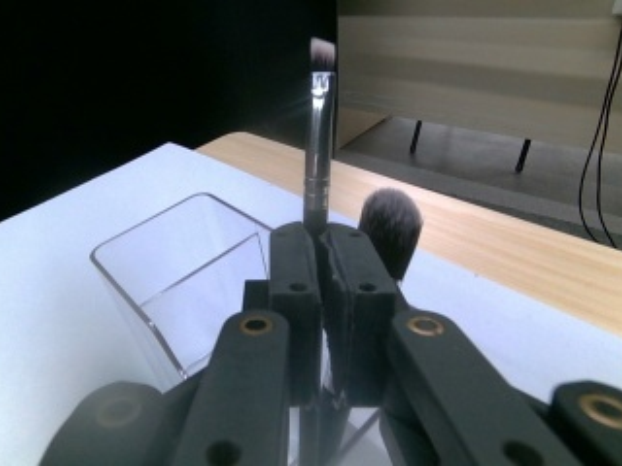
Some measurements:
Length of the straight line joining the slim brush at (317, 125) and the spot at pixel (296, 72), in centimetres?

It's about 105.5 centimetres.

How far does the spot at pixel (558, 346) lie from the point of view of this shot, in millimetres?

Close to 229 millimetres.

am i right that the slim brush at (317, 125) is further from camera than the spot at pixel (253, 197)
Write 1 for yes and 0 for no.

0

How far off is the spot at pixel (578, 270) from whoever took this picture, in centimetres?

That's 30.1 centimetres.

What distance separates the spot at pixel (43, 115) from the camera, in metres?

Its depth is about 0.644 metres.

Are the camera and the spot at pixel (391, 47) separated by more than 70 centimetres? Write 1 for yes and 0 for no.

1

